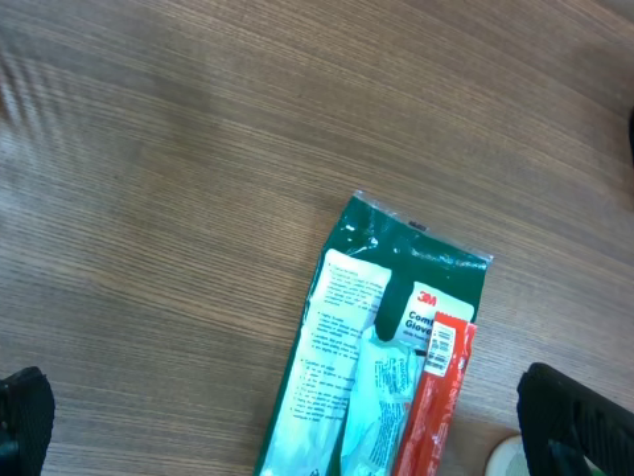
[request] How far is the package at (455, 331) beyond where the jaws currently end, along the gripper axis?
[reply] 0.189 m forward.
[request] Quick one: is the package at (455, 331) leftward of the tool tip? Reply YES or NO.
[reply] NO
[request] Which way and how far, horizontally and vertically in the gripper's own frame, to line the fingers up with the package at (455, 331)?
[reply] It's 0.120 m right and 0.132 m down in the gripper's frame.
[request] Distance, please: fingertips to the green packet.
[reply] The fingertips are 0.232 m from the green packet.
